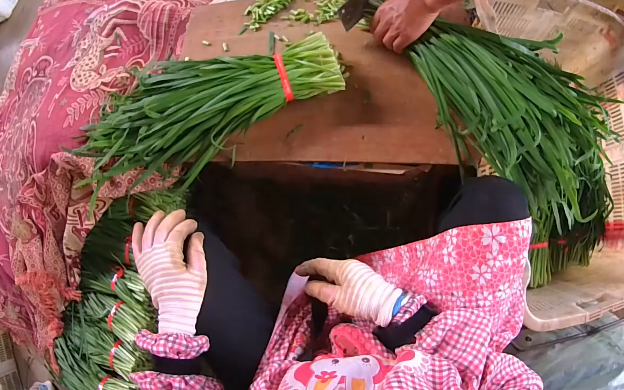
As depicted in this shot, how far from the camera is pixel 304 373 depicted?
311 mm

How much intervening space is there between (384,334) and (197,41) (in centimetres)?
65.9

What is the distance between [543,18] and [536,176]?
0.481 meters

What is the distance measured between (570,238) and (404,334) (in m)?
0.664

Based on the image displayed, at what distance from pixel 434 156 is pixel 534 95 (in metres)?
0.208

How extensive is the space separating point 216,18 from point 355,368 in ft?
2.298

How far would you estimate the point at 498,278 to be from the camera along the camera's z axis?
36.9 cm

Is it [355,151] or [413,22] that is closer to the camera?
[413,22]

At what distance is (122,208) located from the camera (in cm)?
71.0

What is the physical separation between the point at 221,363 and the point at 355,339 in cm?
24.4

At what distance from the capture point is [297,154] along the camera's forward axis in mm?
571

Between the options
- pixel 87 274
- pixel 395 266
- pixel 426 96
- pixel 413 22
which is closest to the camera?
pixel 413 22

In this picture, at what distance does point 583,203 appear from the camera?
0.637 m

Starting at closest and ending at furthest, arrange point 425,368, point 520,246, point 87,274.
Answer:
point 425,368 < point 520,246 < point 87,274

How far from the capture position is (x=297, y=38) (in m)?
0.596

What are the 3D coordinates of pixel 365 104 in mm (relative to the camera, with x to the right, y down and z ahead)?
(93, -160, 566)

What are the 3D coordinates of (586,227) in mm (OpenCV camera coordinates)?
(740, 91, 661)

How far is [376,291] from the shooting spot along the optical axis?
403mm

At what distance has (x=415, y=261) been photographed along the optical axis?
55.4cm

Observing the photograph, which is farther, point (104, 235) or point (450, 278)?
point (104, 235)

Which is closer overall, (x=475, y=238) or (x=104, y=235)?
(x=475, y=238)

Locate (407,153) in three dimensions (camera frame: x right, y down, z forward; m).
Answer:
(0.166, -0.072, 0.554)

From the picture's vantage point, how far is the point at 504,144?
42.2 cm
